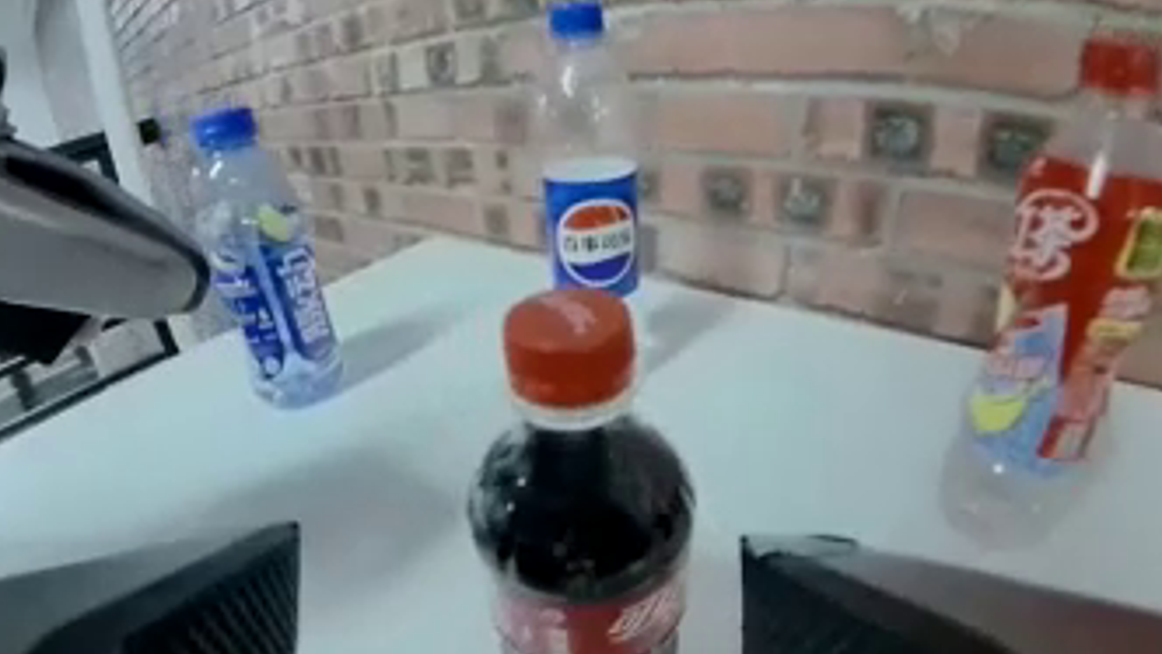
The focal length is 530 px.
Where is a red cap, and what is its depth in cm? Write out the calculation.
Pixel: (572, 351)
Opposite edges: (505, 347), (631, 347)
Span in pixels = 631 − 505 = 126 px
Real span ≈ 2.7 cm
Distance = focal length × real span ÷ span in pixels = 530 × 2.7 ÷ 126 = 11.4 cm
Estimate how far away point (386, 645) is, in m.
0.201
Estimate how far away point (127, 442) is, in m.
0.344
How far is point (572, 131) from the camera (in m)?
0.290
